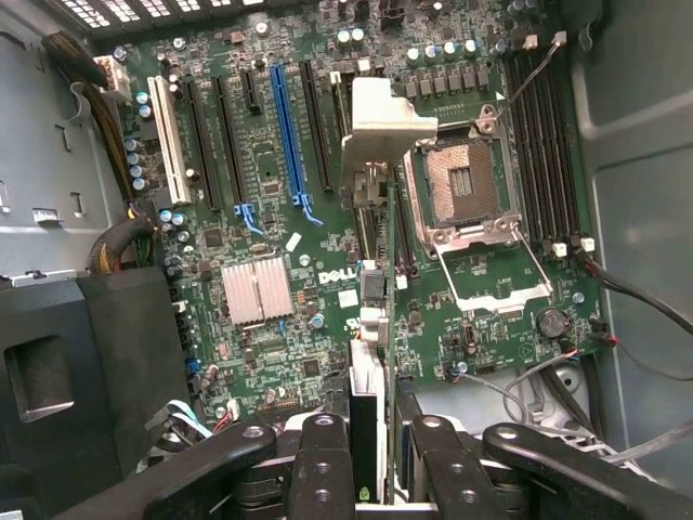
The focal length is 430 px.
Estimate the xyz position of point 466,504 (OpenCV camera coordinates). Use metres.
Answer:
(0.021, 0.042, 0.074)

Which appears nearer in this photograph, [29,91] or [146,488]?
[146,488]

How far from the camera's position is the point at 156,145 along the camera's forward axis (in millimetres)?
299

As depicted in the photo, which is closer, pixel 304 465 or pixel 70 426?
pixel 304 465

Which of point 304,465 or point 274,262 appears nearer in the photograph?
point 304,465

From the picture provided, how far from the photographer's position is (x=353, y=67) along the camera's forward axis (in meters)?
0.284

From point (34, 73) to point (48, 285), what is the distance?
0.128m

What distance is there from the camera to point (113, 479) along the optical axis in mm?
197

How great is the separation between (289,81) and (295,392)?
0.224 meters

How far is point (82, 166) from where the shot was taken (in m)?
0.257

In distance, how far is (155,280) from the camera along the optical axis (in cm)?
26.9

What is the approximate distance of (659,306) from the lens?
240 millimetres

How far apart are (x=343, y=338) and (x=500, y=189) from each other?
0.158 meters

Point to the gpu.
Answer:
(374, 325)

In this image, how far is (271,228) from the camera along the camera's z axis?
307 mm

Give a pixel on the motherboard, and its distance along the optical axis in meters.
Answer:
[271, 216], 0.304 meters

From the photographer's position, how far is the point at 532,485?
0.096 metres

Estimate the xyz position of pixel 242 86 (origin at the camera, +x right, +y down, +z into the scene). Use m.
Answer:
(-0.072, -0.125, 0.296)

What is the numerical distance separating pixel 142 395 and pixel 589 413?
333mm
